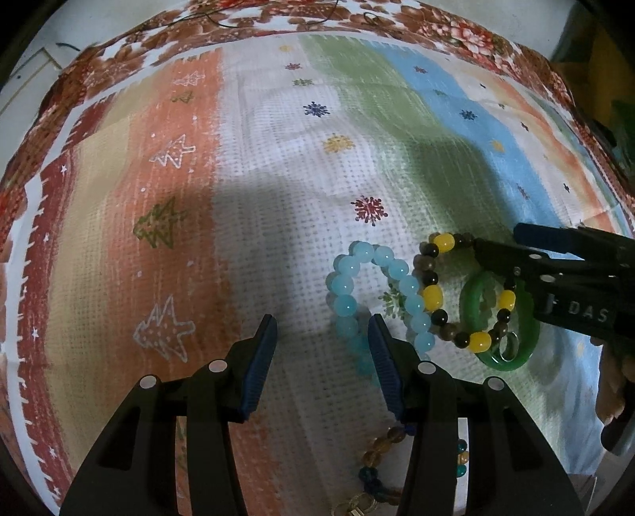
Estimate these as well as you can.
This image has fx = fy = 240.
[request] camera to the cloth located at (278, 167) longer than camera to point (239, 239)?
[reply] yep
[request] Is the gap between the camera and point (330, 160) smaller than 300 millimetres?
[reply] yep
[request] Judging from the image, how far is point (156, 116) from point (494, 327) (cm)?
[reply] I get 33.6 centimetres.
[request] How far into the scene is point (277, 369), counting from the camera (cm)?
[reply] Maybe 11.1 centimetres.
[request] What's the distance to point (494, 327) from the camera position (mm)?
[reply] Looks like 118 millimetres.
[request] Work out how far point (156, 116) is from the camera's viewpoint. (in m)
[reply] It's about 0.172 metres away.
